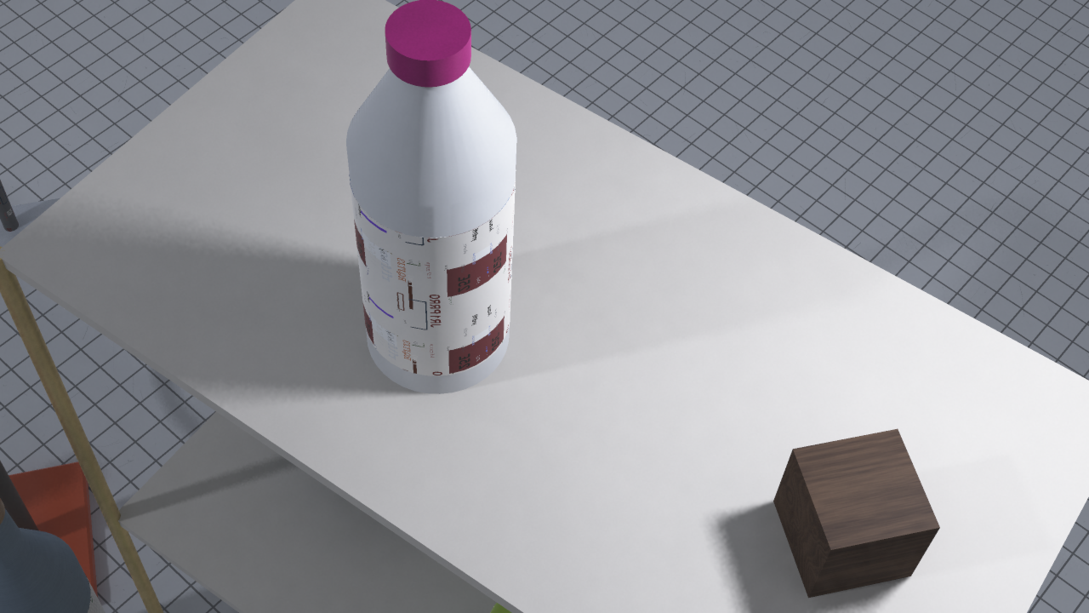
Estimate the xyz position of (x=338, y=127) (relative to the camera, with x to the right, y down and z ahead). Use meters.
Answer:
(-0.104, -0.090, 0.724)

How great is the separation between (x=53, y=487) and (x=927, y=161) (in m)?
0.891

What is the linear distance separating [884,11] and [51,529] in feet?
3.324

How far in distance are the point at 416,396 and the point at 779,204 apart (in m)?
0.845

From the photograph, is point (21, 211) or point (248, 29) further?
point (248, 29)

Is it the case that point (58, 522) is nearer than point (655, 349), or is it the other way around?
point (655, 349)

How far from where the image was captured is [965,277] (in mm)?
1375

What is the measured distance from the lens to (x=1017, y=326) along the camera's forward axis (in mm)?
1345

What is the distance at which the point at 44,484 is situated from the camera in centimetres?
119.2

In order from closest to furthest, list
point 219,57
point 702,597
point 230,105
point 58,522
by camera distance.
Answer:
1. point 702,597
2. point 230,105
3. point 58,522
4. point 219,57

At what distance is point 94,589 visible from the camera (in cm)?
114.4

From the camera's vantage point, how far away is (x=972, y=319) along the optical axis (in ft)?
2.205

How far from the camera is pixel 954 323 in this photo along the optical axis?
67.0 centimetres

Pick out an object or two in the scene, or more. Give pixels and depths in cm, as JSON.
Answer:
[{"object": "cube", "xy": [854, 512], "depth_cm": 56.1}]

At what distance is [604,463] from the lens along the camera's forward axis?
620 mm

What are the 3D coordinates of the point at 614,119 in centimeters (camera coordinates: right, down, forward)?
(7.2, -19.1, 147.3)

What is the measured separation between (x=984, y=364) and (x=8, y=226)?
0.978 meters

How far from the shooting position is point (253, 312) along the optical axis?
0.657m
